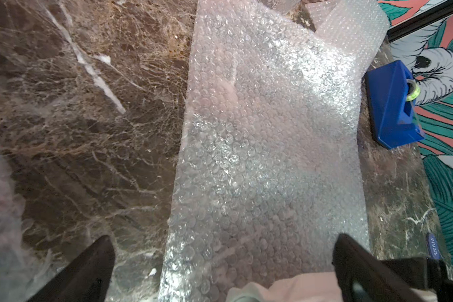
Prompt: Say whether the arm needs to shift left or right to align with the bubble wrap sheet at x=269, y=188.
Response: The answer is right.

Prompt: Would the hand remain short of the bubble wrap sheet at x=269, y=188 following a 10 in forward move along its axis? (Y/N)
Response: N.

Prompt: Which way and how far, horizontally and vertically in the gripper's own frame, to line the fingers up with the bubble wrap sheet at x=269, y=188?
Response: Move the gripper 2.0 in to the right and 3.4 in down.

